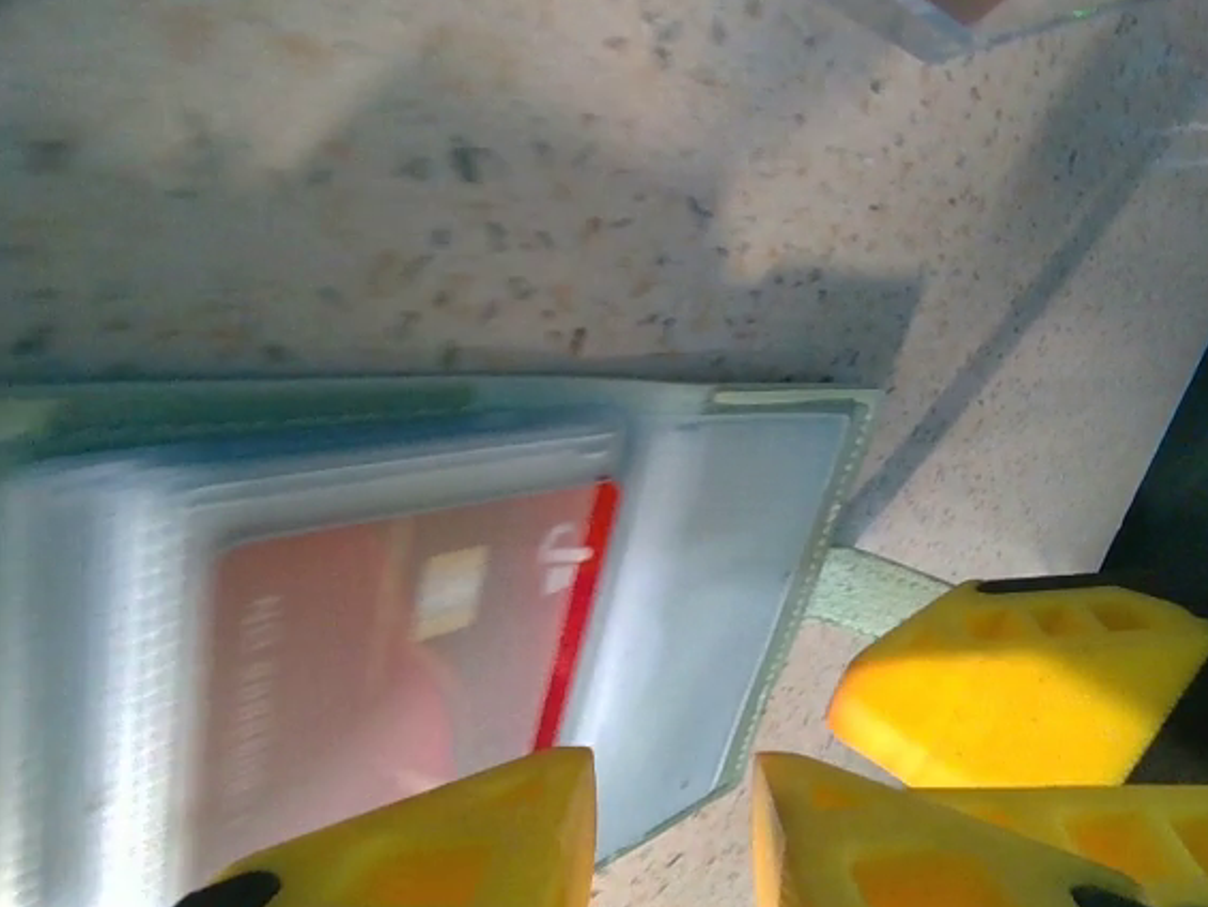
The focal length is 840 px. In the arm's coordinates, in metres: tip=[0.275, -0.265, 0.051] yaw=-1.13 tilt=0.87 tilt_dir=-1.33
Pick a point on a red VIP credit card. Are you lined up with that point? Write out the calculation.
Red VIP credit card: pixel (394, 655)
Where the gripper would land if lowered straight down: (504, 664)
Gap right in the picture: about -0.013 m
Gap up in the picture: about 0.012 m
Picture right, in the arm's axes = (cos(yaw), sin(yaw)) = (cos(-1.13), sin(-1.13)) = (0.427, -0.904)
Picture up, in the arm's axes = (-sin(yaw), cos(yaw)) = (0.904, 0.427)
Move = gap right * picture right + gap up * picture up = -0.013 * (0.427, -0.904) + 0.012 * (0.904, 0.427) = (0.005, 0.017) m
New position = tip + move = (0.275, -0.265) + (0.005, 0.017) = (0.280, -0.248) m
Length of the move = sqrt(0.005^2 + 0.017^2) = 0.018 m
Lined up (within 0.02 m)? 0.018 < 0.02, so yes
